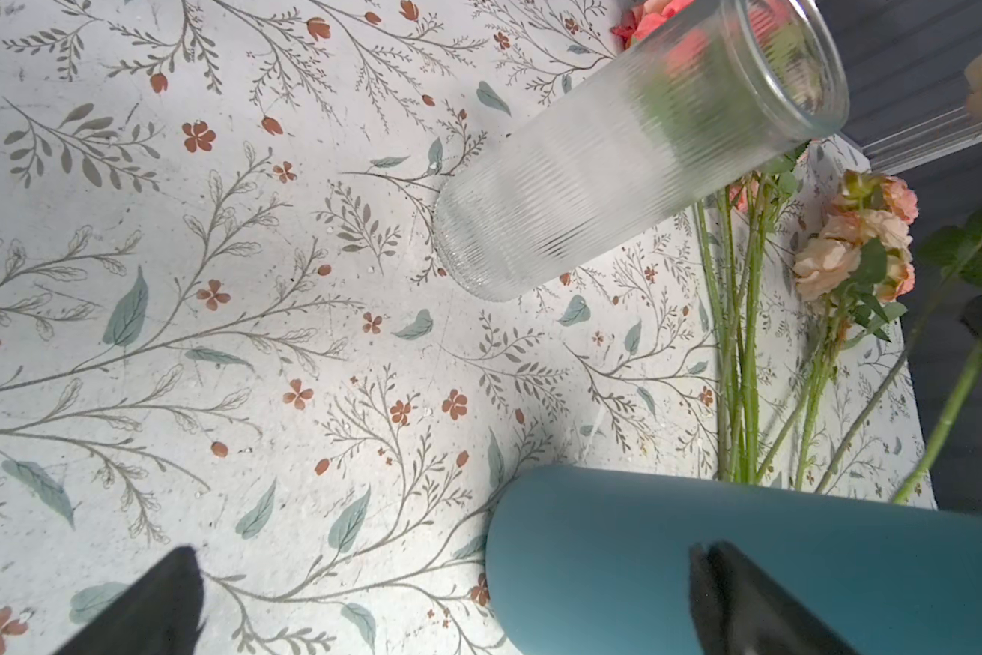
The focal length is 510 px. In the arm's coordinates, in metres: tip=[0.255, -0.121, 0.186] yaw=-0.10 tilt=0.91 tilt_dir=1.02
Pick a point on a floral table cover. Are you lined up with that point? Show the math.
Floral table cover: at (121, 82)
Spot straight below the gripper: (262, 512)
Error right in the image ~ -0.088 m
Error up in the image ~ 0.188 m
Image right, in the arm's axes = (cos(yaw), sin(yaw)) = (cos(-0.10), sin(-0.10)) = (0.995, -0.100)
Image up, in the arm's axes = (-sin(yaw), cos(yaw)) = (0.100, 0.995)
Move = error right * image right + error up * image up = -0.088 * (0.995, -0.100) + 0.188 * (0.100, 0.995) = (-0.069, 0.196) m
Target = tip + move = (0.255, -0.121) + (-0.069, 0.196) = (0.186, 0.075) m
Length of the move = sqrt((-0.069)**2 + 0.196**2) = 0.208 m
Lined up (within 0.02 m)? 0.208 >= 0.02, so no
